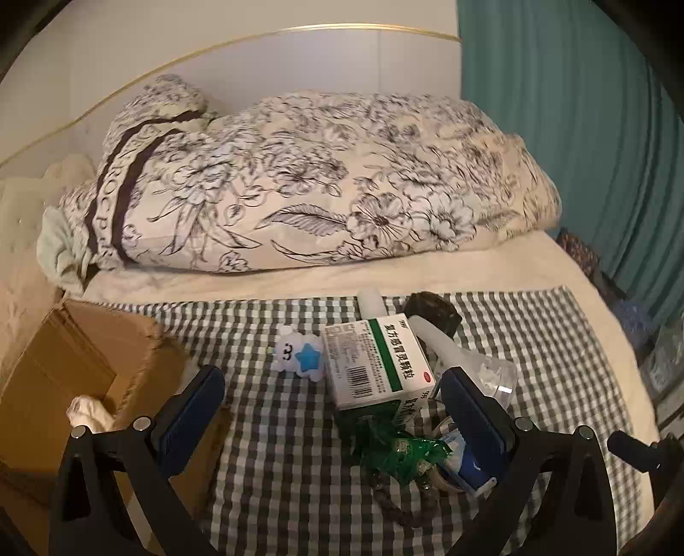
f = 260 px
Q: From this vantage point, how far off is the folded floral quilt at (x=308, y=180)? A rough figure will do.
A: The folded floral quilt at (x=308, y=180) lies at roughly 38 cm from the camera.
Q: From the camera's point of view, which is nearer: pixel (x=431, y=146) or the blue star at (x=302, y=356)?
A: Looking at pixel (x=431, y=146) and the blue star at (x=302, y=356), the camera sits closer to the blue star at (x=302, y=356).
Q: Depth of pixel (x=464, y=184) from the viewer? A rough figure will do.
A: By my estimate, pixel (x=464, y=184) is 40 cm from the camera.
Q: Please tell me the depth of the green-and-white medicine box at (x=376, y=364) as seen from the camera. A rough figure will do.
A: Looking through the camera, the green-and-white medicine box at (x=376, y=364) is about 20 cm away.
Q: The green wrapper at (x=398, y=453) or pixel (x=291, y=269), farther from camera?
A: Ranking the green wrapper at (x=398, y=453) and pixel (x=291, y=269) by depth, the farther comes out as pixel (x=291, y=269).
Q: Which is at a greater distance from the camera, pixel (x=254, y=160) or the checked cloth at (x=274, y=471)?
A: Of pixel (x=254, y=160) and the checked cloth at (x=274, y=471), the more distant from the viewpoint is pixel (x=254, y=160).
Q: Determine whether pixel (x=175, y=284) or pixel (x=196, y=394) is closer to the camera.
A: Out of pixel (x=175, y=284) and pixel (x=196, y=394), closest to the camera is pixel (x=196, y=394).
